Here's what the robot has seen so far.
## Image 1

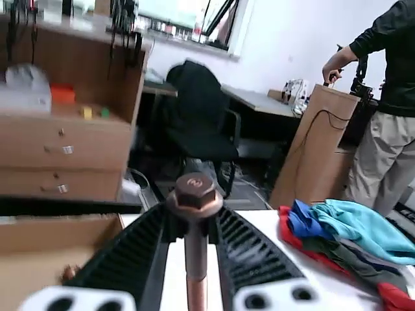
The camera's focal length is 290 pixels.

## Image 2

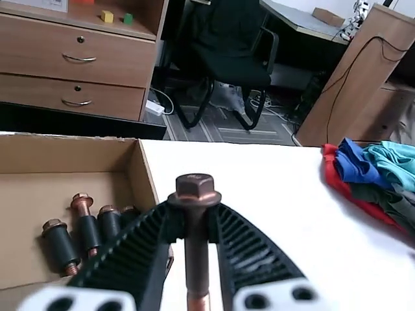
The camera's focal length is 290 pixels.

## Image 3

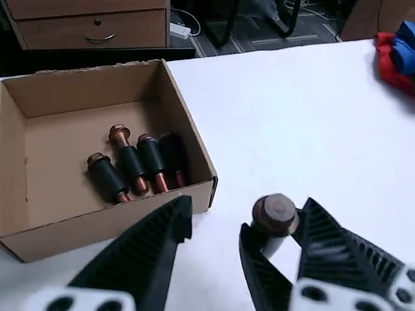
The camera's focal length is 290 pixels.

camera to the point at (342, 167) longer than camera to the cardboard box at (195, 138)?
yes
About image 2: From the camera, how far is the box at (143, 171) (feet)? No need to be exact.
About 1 foot.
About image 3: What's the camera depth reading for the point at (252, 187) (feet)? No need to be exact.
1 foot from the camera.
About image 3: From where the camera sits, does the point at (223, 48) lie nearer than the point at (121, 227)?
no
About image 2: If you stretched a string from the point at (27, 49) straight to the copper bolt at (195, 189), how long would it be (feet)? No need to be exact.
They're about 3 feet apart.
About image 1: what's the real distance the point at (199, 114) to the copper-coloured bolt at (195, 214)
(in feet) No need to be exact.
Looks like 6 feet.
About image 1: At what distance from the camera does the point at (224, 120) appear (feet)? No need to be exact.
7 feet.
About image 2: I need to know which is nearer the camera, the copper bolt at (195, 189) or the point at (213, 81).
The closer one is the copper bolt at (195, 189).
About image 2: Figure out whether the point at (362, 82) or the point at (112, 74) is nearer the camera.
The point at (112, 74) sits closer.
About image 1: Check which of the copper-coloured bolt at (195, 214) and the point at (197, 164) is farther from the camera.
That's the point at (197, 164).
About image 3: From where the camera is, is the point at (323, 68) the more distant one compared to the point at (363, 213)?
yes
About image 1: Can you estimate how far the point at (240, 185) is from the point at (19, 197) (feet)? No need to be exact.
That's roughly 5 feet.
